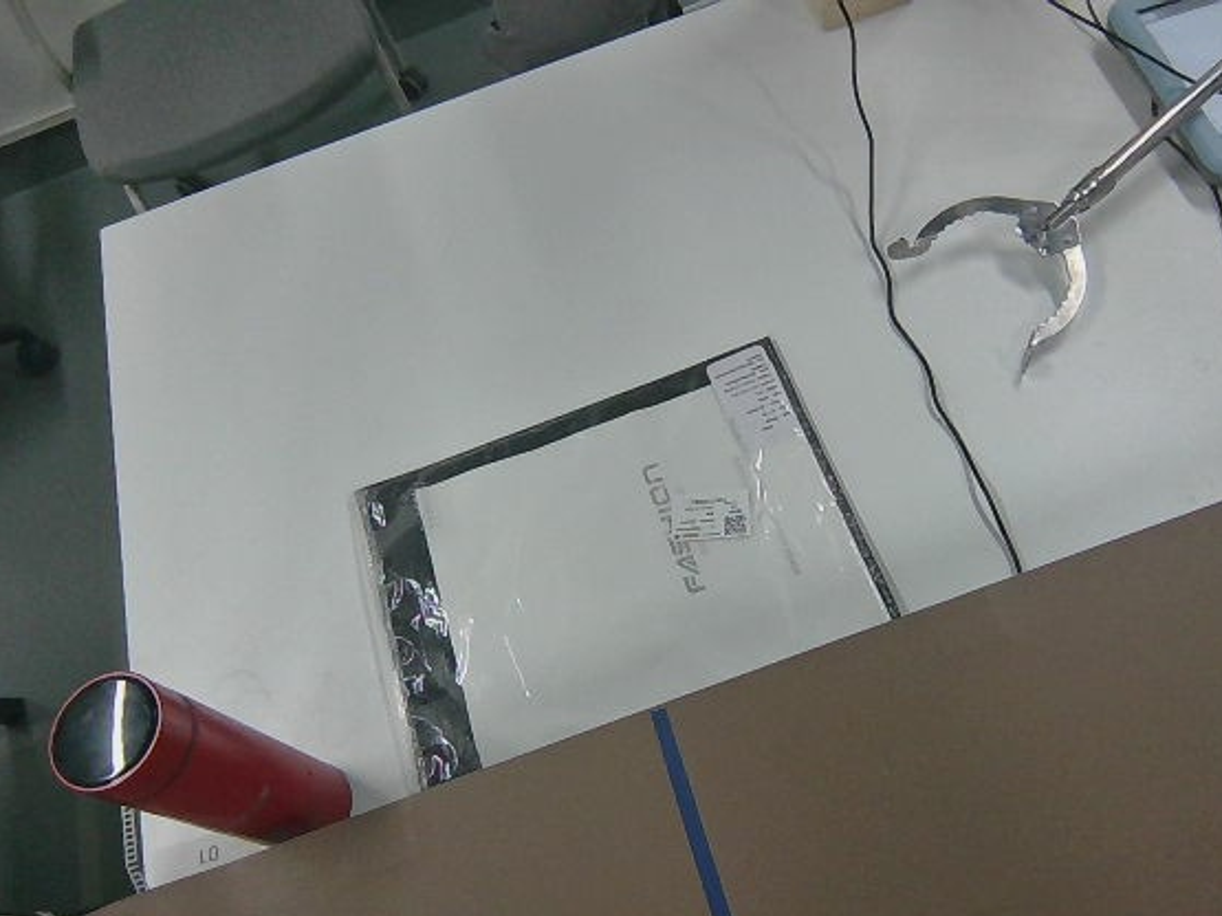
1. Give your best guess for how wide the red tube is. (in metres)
0.061
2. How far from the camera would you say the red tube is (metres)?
0.522
